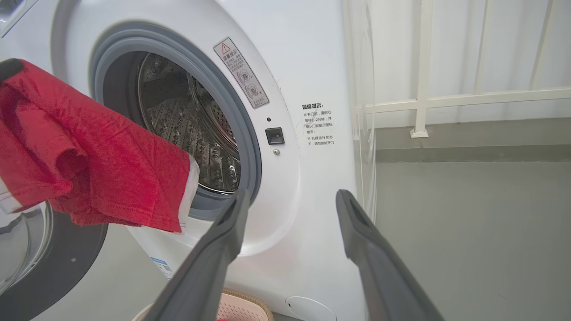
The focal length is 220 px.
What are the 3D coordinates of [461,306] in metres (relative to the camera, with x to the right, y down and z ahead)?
(0.367, 0.306, 0.434)

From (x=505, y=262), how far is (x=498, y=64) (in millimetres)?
680

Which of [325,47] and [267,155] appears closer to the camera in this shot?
[325,47]

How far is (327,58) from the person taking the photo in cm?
19.2

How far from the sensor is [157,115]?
525 mm

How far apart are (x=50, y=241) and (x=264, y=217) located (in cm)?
40.5

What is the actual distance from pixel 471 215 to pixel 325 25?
740 mm

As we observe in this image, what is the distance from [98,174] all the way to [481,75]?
1.118m

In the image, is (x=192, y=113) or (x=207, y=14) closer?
(x=207, y=14)

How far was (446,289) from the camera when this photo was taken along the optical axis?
473 millimetres

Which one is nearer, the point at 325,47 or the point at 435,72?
the point at 325,47

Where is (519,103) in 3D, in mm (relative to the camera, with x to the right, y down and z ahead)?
(932, -226, 815)

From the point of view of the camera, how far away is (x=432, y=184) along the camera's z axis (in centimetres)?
78.4

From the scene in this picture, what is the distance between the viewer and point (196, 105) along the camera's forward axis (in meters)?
0.664

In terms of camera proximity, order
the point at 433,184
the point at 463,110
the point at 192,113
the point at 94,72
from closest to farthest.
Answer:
the point at 94,72, the point at 192,113, the point at 433,184, the point at 463,110

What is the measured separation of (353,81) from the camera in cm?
21.2

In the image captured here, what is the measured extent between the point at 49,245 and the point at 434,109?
1277mm

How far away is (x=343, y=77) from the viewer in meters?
0.196

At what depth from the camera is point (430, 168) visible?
86.9cm

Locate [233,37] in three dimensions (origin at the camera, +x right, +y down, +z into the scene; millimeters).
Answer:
(-55, -131, 228)

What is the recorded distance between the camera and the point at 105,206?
25.0cm

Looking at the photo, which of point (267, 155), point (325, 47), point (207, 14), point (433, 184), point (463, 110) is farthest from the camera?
point (463, 110)

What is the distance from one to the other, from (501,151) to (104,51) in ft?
3.873
